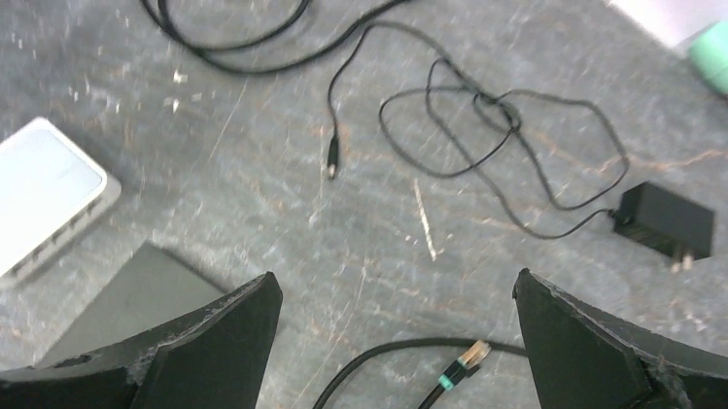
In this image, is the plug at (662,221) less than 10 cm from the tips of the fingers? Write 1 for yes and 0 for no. 0
